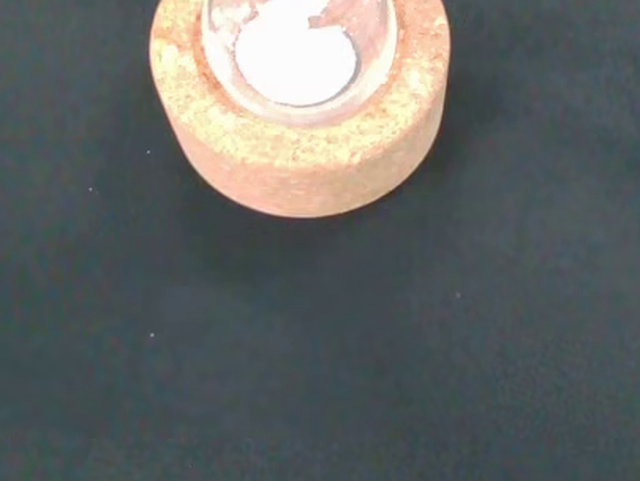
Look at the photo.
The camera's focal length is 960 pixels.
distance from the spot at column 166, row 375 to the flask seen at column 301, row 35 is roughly 9.3 cm
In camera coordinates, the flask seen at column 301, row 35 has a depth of 23.8 cm.
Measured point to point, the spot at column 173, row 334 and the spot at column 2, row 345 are 4.3 cm apart.
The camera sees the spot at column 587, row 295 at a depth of 25.5 cm.
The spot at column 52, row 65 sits 28.9 cm from the camera.
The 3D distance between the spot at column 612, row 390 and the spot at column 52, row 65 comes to 18.3 cm.
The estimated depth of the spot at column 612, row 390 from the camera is 24.5 cm.
